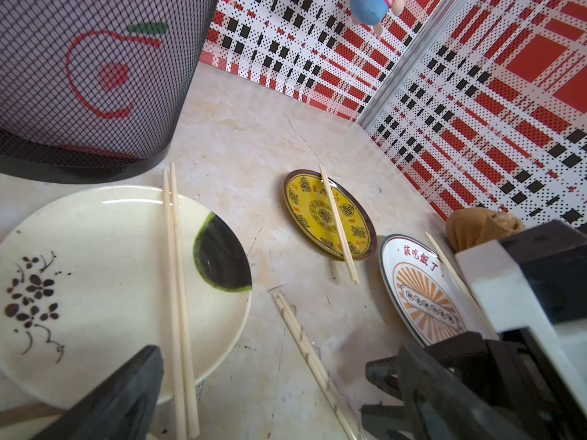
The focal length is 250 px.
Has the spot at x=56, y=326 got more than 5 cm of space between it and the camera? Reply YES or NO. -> YES.
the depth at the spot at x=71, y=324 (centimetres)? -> 13.2 cm.
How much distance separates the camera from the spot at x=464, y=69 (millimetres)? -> 663 mm.
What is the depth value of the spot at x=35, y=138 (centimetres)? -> 16.2 cm.
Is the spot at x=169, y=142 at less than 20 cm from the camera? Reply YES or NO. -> NO.
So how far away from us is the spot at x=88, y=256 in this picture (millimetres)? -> 158 mm.
